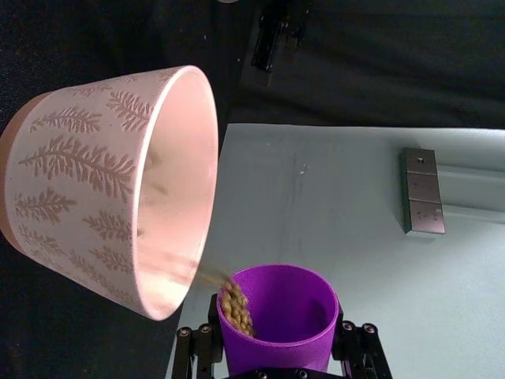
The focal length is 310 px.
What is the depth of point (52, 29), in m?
0.156
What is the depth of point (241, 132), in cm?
97.4
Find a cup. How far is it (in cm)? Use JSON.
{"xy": [109, 161], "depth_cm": 11.2}
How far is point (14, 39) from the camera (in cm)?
13.7
